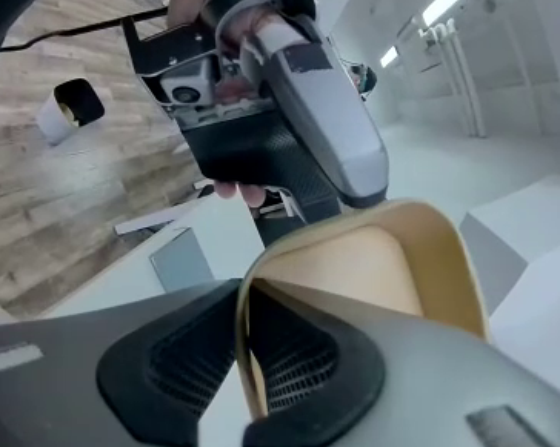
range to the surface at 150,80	10.6 centimeters
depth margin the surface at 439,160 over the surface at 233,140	191.6 centimeters
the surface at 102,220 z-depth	101.5 centimeters
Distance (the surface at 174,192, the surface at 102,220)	64.2 centimeters
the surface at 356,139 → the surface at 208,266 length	55.9 centimeters
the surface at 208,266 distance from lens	59.1 centimeters
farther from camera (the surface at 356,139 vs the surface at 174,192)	the surface at 174,192
